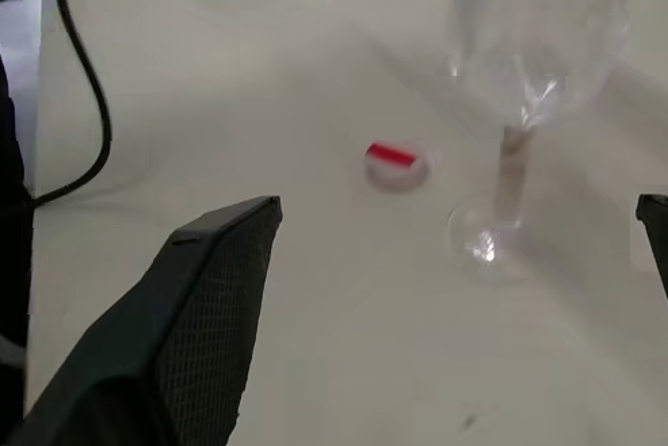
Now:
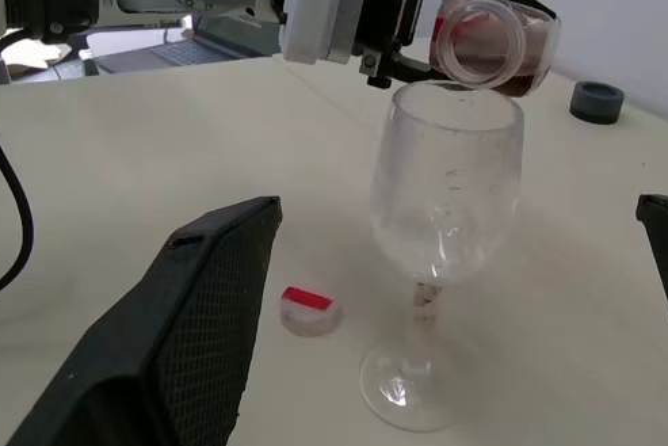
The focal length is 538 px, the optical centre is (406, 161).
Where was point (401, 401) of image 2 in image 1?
[488, 256]
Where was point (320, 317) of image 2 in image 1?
[405, 173]
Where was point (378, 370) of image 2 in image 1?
[465, 225]
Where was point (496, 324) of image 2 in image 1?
[594, 182]
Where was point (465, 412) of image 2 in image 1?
[557, 268]
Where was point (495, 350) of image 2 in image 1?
[592, 208]
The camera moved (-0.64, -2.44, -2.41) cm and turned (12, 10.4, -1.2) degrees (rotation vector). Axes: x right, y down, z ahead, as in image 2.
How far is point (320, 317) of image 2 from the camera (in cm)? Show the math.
Same point in image 1: (405, 173)
Lens distortion: small
With the camera's turn undone = (405, 173) rotated by (-12, -10.4, 1.2) degrees = (303, 288)
Shift in y = 288 - 317 = -29 px
Pixels from centre = 288 - 161 = 127 px
Depth = (focal length * move down - pixels from centre * move ahead) / shift = (538 * (-2.44) - 127 * (-2.41)) / (-29) = (-1312.72 - (-306.07)) / (-29) = -1006.65 / (-29) = 34.7 cm
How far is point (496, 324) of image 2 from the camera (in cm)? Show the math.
Same point in image 1: (594, 182)
Lens distortion: small
With the camera's turn undone = (594, 182) rotated by (-12, -10.4, 1.2) degrees = (492, 297)
Shift in y = 297 - 324 = -27 px
Pixels from centre = 297 - 161 = 136 px
Depth = (focal length * move down - pixels from centre * move ahead) / shift = (538 * (-2.44) - 136 * (-2.41)) / (-27) = (-1312.72 - (-327.76)) / (-27) = -984.96 / (-27) = 36.5 cm
